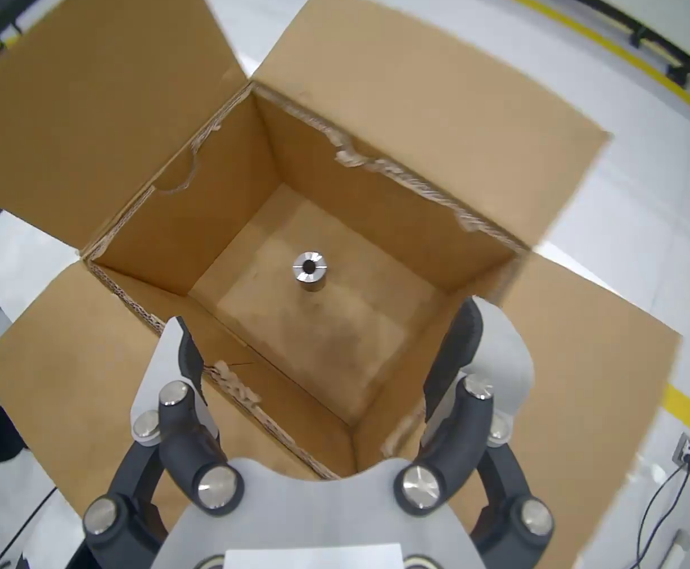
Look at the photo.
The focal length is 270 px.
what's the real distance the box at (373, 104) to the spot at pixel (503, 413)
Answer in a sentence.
A string stretched from the box at (373, 104) to the spot at pixel (503, 413) would measure 0.264m.
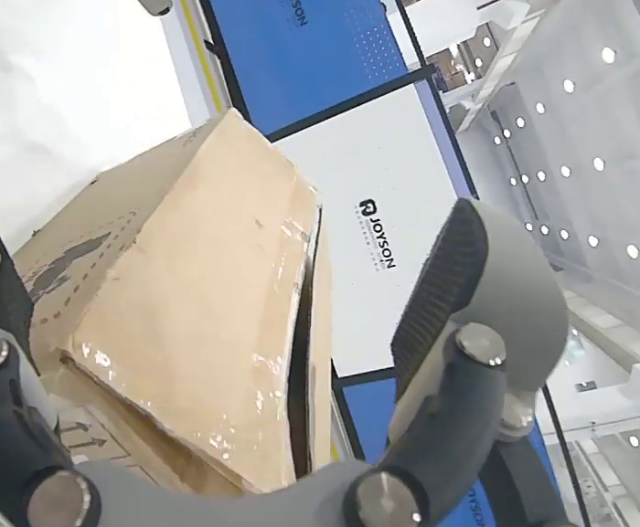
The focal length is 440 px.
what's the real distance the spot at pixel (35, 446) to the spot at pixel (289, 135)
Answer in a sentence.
A string stretched from the spot at pixel (35, 446) to the spot at pixel (289, 135) would measure 2.749m.
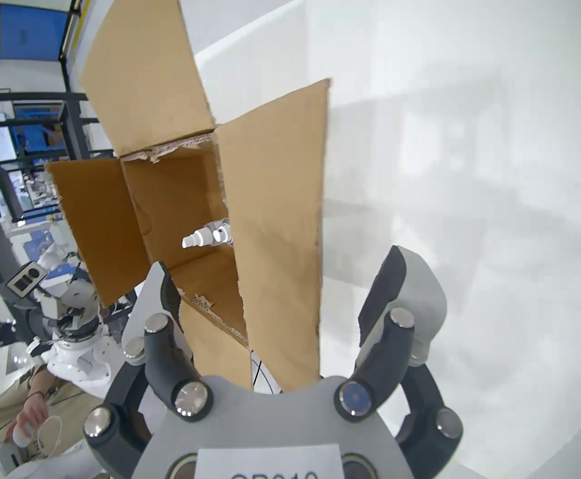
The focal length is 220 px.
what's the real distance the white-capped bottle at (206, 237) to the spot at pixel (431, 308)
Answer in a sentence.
A string stretched from the white-capped bottle at (206, 237) to the spot at pixel (431, 308) would measure 0.291m.
